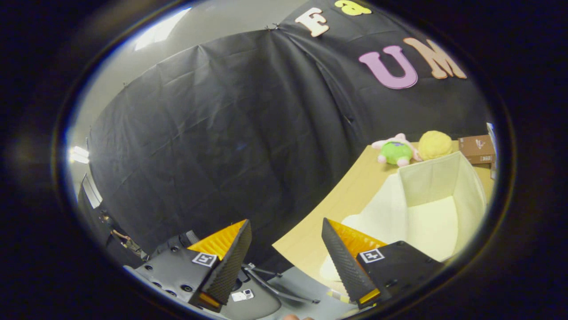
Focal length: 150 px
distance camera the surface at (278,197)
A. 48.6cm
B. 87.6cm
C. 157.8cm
B
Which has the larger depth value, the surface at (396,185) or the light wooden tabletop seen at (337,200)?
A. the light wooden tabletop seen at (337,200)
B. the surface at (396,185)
A
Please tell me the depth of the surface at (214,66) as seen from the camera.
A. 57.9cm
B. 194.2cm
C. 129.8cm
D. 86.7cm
A
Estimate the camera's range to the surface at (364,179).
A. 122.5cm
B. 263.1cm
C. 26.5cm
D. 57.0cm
D
